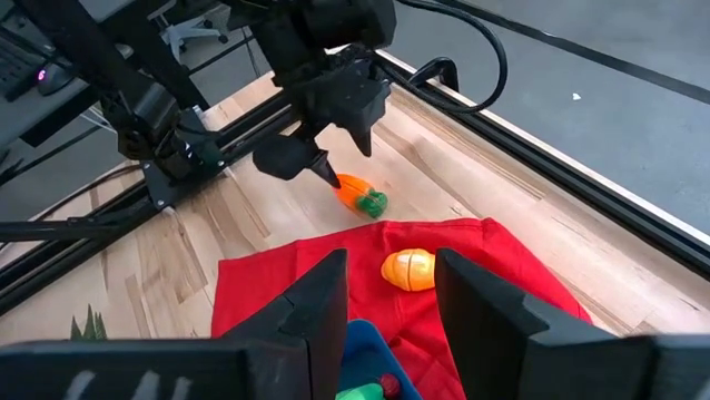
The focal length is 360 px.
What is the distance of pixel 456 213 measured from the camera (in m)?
0.431

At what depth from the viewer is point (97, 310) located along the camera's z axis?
0.486m

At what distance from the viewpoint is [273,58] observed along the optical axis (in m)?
0.368

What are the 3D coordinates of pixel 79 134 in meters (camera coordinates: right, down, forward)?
(-1.894, -0.452, 2.502)

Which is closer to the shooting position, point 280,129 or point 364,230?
point 364,230

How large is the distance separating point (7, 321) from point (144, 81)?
39.4cm

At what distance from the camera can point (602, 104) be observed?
62.01 inches

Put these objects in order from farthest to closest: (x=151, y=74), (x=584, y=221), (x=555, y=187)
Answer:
(x=151, y=74) > (x=555, y=187) > (x=584, y=221)

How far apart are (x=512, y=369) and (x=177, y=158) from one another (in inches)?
22.23

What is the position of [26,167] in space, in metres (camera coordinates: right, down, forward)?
(-2.163, -0.213, 2.401)

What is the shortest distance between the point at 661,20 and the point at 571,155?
104.8 centimetres

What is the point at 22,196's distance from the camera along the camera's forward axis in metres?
2.232

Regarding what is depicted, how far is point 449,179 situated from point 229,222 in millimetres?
310

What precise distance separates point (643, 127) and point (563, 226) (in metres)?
1.476

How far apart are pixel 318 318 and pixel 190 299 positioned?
1.484ft

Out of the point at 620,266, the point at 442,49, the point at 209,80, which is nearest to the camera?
the point at 620,266

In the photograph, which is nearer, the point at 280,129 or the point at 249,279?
the point at 249,279

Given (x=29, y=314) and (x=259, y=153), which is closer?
(x=259, y=153)

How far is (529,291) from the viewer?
341mm

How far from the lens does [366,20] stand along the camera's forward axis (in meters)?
0.344

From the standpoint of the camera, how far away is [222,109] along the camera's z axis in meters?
0.692

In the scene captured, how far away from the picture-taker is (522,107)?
168.2 cm

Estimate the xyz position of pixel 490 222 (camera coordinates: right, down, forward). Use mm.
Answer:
(152, 25, 401)
